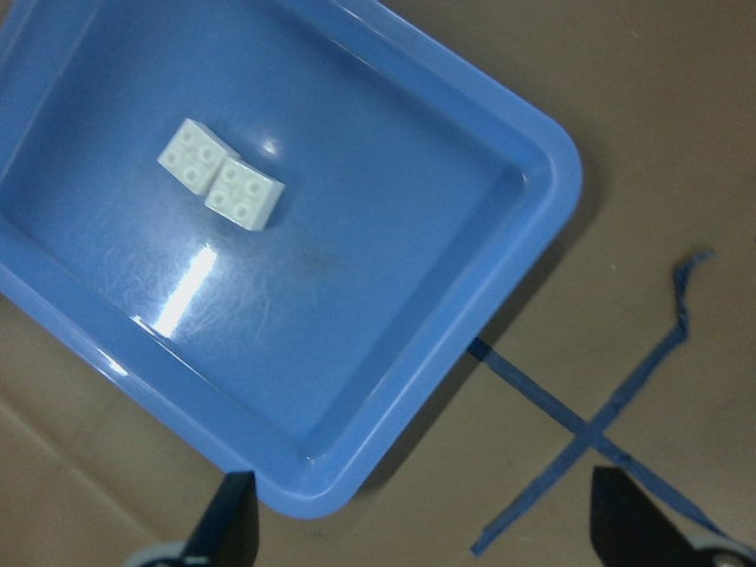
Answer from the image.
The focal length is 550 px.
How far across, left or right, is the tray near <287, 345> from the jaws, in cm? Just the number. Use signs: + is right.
-7.0
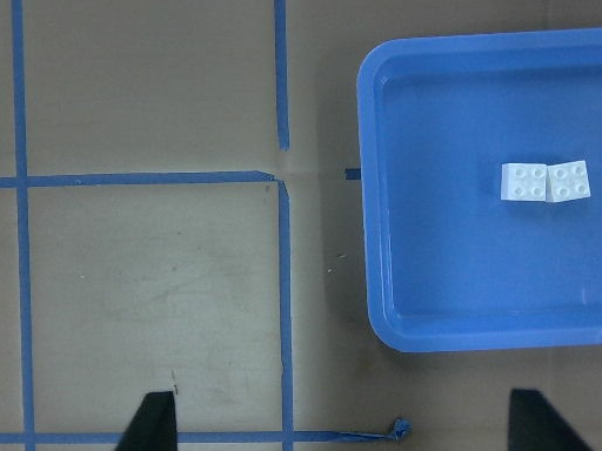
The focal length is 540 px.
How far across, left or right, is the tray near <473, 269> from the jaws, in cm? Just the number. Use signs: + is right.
14.1
